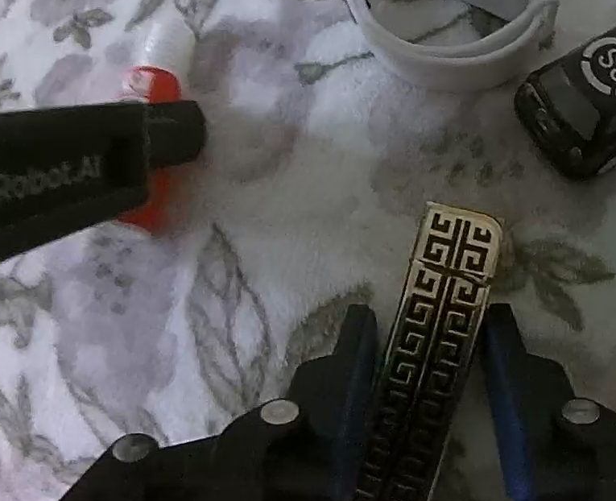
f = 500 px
Prompt: What depth would a depth sensor at the camera report for point <221, 297>?
Response: Approx. 14.5 centimeters

Prompt: If you measured straight from point <221, 297> to point <605, 228> with a ruler, what would you get?
Response: Approx. 11.1 centimeters

Prompt: Calculate the distance from point <33, 362> to point <332, 7>.
Response: Approx. 16.8 centimeters

Prompt: Point <353, 34> and point <196, 264>: distance?
Response: Approx. 8.9 centimeters

Prompt: Camera-to-point <196, 264> range?
Response: Approx. 15.0 centimeters

Prompt: Compare point <605, 228> with point <353, 34>: which one is closer to the camera?
Response: Point <605, 228>

Prompt: Would you say point <213, 384> sits under 33 centimeters away from the camera?
Response: Yep

Prompt: What depth does the camera see point <33, 362> at?
Response: Approx. 16.3 centimeters

